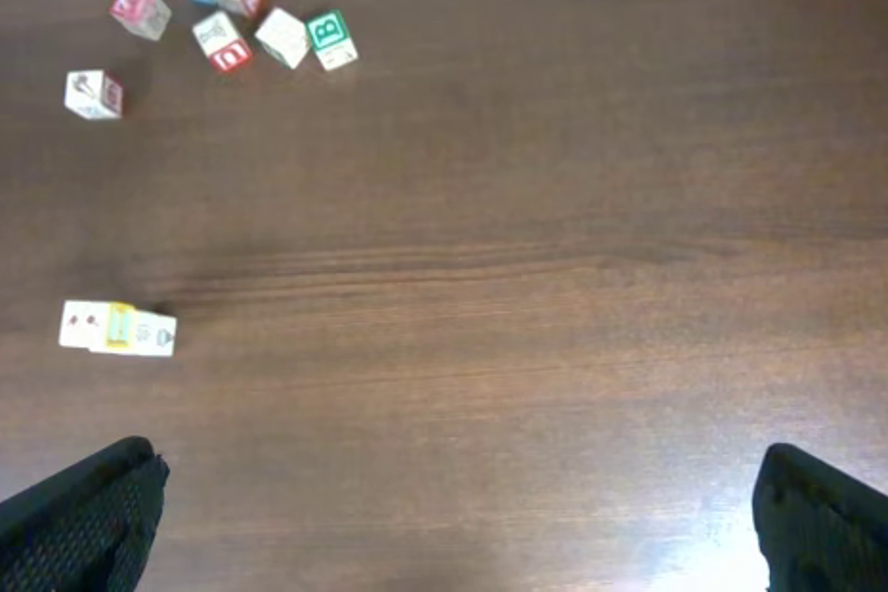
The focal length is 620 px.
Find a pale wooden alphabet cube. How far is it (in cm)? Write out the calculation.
Location: (92, 88)
Endpoints: (94, 71), (94, 119)
Size in the image = 119 − 71 = 48 px
Real size ≈ 3.9 cm
Distance = focal length × real size / size in the image = 620 × 3.9 / 48 = 50.4 cm
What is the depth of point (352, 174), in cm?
50.6
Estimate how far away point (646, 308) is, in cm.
46.8
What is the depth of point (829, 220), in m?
0.472
